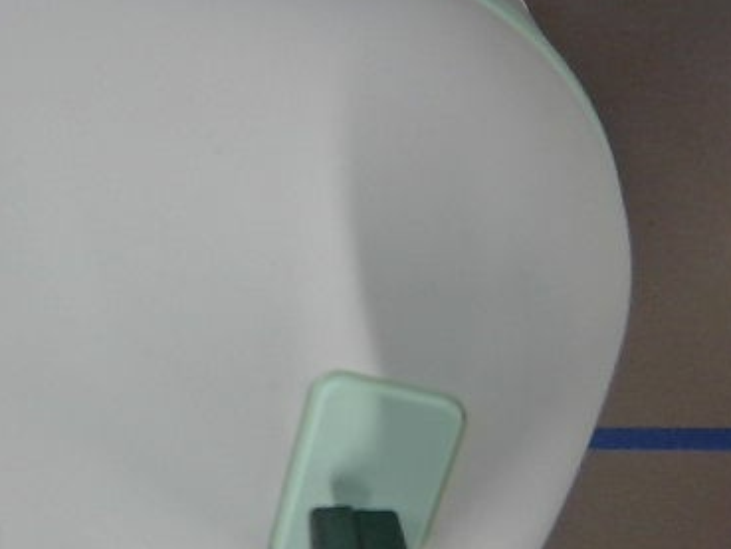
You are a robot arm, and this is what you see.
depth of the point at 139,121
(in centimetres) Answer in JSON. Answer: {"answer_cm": 13.7}
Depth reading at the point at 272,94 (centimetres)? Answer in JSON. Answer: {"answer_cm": 13.6}
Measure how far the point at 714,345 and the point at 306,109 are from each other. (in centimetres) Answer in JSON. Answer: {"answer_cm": 25.7}
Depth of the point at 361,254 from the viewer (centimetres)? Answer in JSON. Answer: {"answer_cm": 14.2}
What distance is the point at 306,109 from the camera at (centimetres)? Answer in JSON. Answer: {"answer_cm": 13.6}
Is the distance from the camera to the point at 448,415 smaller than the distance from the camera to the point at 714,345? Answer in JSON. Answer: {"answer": true}
